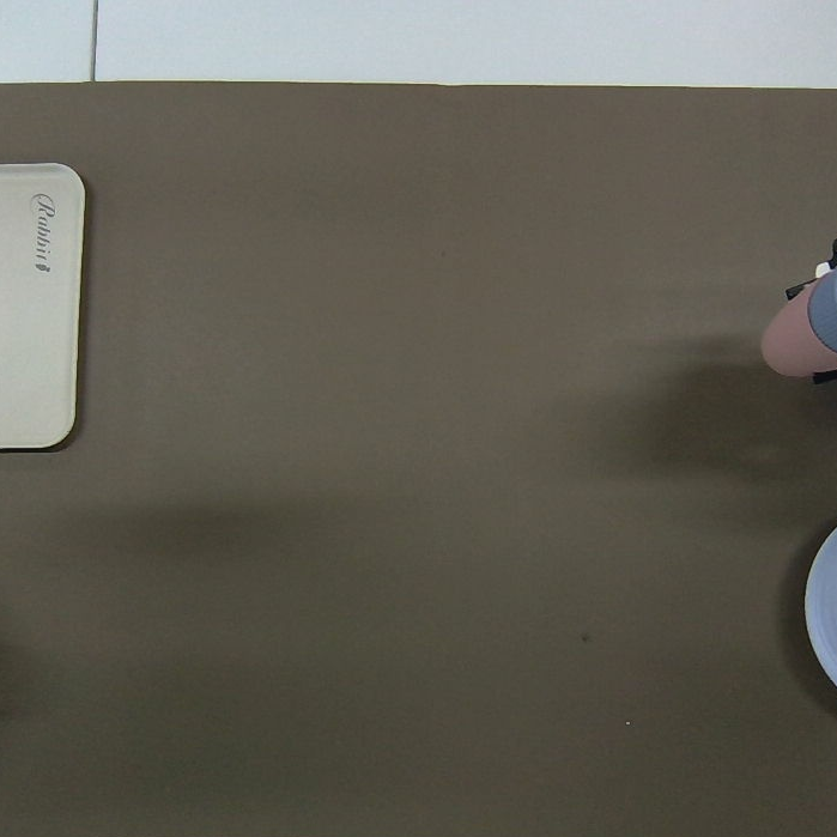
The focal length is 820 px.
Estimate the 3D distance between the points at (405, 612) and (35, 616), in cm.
37.6
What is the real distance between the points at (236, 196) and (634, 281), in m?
0.438
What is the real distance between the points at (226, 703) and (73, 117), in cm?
64.6
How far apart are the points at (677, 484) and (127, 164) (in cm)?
67.8
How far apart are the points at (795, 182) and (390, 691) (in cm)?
69.0
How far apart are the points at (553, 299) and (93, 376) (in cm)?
49.1
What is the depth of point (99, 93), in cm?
89.2
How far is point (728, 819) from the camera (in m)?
0.815
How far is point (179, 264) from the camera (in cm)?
88.2
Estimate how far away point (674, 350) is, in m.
0.871
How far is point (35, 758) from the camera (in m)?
0.814
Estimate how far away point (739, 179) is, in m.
0.890
